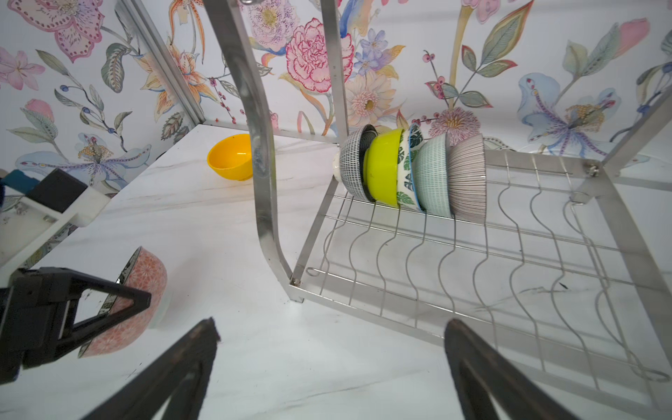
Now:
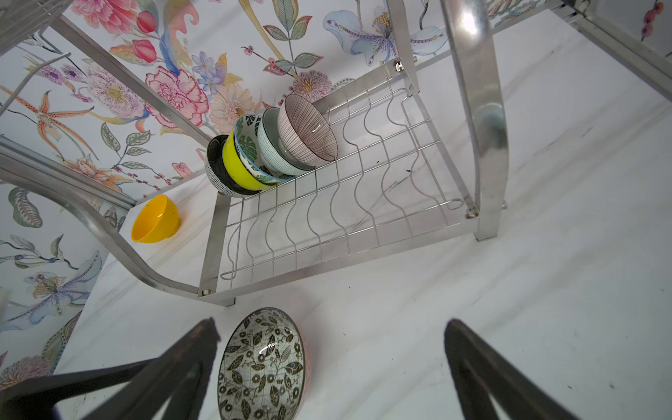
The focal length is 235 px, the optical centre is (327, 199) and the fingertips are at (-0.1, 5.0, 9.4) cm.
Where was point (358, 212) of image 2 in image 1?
[476, 293]
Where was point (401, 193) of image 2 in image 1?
[539, 304]
